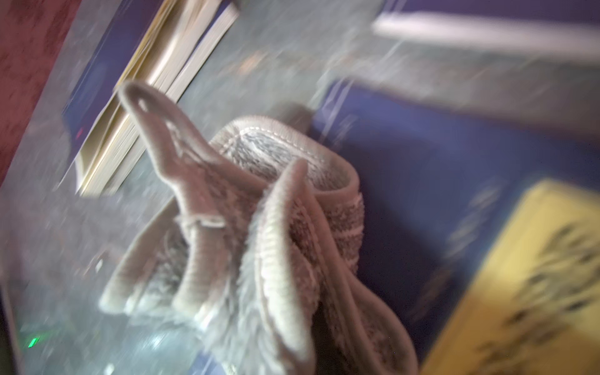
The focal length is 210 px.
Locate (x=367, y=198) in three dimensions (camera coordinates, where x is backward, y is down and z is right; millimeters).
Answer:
(-100, 6, 34)

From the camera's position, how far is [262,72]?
0.478 ft

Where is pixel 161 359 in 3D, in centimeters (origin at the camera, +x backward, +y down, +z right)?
(-14.7, 11.4, -9.4)

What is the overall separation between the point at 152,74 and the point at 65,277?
22.3 cm

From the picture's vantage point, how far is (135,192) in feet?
0.627

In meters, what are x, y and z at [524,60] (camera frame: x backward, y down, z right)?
(-0.084, -0.047, 0.092)

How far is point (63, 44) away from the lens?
1.095 feet

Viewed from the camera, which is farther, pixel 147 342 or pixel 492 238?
pixel 147 342

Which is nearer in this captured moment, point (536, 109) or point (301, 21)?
point (536, 109)

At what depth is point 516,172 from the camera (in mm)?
78

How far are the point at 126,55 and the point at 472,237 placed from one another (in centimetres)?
27.1

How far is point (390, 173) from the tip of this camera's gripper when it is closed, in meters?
0.070

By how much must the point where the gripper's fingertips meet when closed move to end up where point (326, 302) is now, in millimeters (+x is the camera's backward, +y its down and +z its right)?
(29, -16, 9)

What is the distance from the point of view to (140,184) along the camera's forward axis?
0.189 metres

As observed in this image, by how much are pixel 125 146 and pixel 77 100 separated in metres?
0.109

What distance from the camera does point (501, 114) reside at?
3.32 inches

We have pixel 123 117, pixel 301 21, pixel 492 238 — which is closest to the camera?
pixel 492 238

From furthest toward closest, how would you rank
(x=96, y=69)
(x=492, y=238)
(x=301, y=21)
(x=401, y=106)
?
(x=96, y=69)
(x=301, y=21)
(x=401, y=106)
(x=492, y=238)

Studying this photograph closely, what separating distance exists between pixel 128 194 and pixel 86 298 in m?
0.102

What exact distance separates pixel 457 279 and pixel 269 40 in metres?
0.165

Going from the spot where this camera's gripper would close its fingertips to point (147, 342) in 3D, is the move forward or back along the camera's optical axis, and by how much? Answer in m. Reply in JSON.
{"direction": "forward", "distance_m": 0.061}

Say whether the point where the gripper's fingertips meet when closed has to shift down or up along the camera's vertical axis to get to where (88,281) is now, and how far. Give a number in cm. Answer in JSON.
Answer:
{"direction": "down", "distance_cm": 3.6}

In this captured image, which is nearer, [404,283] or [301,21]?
[404,283]

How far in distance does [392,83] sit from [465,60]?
30mm

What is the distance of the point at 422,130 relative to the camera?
0.095 m

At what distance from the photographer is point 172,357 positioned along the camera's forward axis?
0.468 feet

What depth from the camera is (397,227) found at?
93mm
